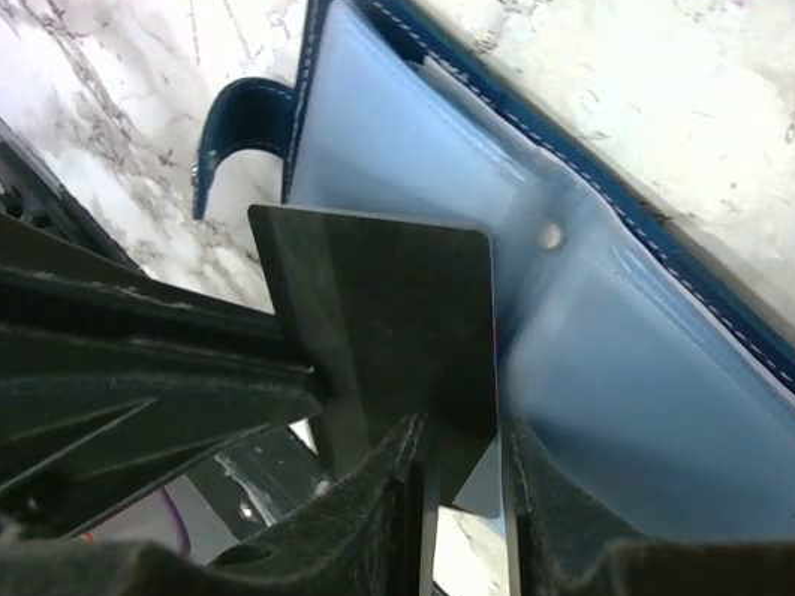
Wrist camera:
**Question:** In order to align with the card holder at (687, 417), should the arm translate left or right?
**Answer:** right

